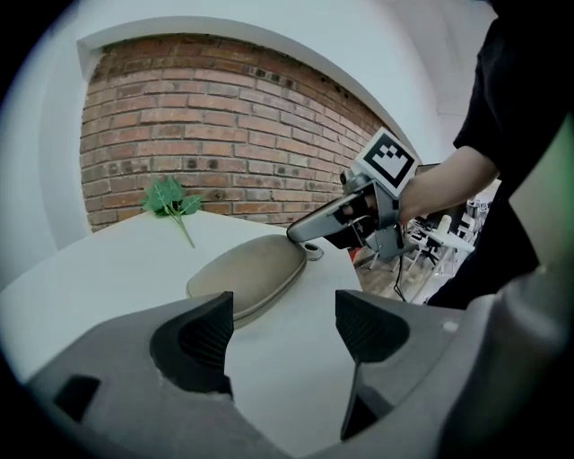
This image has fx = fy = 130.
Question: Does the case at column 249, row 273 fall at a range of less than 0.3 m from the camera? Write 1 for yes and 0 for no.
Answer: 1

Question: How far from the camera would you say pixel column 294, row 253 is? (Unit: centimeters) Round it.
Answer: ~18 cm.

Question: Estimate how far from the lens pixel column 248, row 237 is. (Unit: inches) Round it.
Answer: ~12 in.

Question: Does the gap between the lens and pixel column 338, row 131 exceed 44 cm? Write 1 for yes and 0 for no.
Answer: 1

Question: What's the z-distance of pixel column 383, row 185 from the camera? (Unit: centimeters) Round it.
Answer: ~12 cm.

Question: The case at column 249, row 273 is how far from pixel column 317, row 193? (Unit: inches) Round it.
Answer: ~28 in.

